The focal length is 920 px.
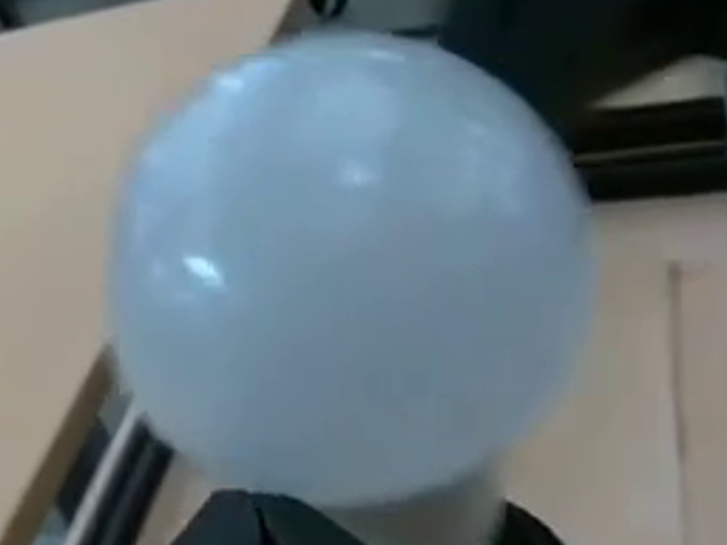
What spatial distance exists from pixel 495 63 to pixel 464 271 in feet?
0.13

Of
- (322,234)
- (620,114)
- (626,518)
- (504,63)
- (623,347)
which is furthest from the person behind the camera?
(620,114)

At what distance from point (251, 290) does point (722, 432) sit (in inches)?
14.03

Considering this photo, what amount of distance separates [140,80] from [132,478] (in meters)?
0.51

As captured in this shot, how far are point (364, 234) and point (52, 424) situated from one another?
1.430 feet

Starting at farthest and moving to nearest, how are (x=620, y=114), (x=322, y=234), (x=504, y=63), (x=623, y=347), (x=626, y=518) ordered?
1. (x=620, y=114)
2. (x=623, y=347)
3. (x=626, y=518)
4. (x=504, y=63)
5. (x=322, y=234)

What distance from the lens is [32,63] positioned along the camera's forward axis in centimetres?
97.6

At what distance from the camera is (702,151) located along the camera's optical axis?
0.57 metres

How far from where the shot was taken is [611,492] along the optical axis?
41.0 cm

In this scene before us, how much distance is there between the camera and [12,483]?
1.550 ft

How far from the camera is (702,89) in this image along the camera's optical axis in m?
0.63

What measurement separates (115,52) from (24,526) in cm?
60.6

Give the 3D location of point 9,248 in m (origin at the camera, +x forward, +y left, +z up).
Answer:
(0.676, 0.270, 0.021)

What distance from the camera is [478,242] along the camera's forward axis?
0.12 metres

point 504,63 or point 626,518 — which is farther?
point 626,518

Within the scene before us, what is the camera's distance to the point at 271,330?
118mm

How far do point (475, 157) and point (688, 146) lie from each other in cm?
47.8

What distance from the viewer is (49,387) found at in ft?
1.75

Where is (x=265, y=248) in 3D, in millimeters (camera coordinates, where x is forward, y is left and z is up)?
(117, 13, 3)

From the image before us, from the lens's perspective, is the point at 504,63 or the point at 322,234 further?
the point at 504,63

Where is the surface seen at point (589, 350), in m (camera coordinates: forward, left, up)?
(0.479, -0.107, -0.040)

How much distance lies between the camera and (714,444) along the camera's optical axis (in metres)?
0.42

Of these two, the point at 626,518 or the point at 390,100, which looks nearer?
the point at 390,100
